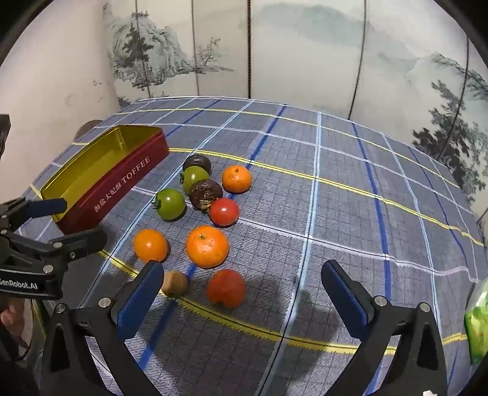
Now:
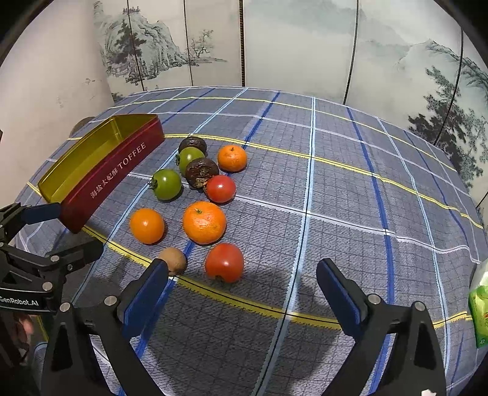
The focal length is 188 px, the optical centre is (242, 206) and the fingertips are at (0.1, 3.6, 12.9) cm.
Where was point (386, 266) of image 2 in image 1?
[383, 292]
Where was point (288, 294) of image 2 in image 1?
[286, 319]
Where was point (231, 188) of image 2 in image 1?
[235, 211]
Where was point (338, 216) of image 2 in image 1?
[339, 241]
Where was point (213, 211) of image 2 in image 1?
[216, 236]
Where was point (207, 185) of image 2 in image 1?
[210, 208]
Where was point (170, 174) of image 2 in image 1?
[174, 194]
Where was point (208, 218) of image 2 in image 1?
[211, 244]
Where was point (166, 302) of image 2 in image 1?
[168, 322]
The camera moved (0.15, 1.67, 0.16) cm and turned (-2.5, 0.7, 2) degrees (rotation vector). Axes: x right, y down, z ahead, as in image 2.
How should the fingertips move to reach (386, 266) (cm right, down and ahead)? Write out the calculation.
Match in image 1: (383, 292)
Lens distortion: too large to triangulate
Depth ≈ 14.8 cm
Right of the camera ≈ 15.3 cm
Down from the camera ≈ 6.4 cm
From the fingertips = (right, down, depth) − fingertips = (15.3, 6.4, 14.8) − (0.1, 3.6, 12.9) = (15.2, 2.8, 1.9) cm
Between the fingers? no
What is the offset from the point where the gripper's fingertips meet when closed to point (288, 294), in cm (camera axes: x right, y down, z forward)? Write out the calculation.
Match in image 1: (286, 319)
Lens distortion: too large to triangulate
Depth ≈ 14.4 cm
Right of the camera ≈ 3.9 cm
Down from the camera ≈ 7.5 cm
From the fingertips = (right, down, depth) − fingertips = (3.9, 7.5, 14.4) − (0.1, 3.6, 12.9) = (3.8, 3.9, 1.5) cm
Between the fingers? no
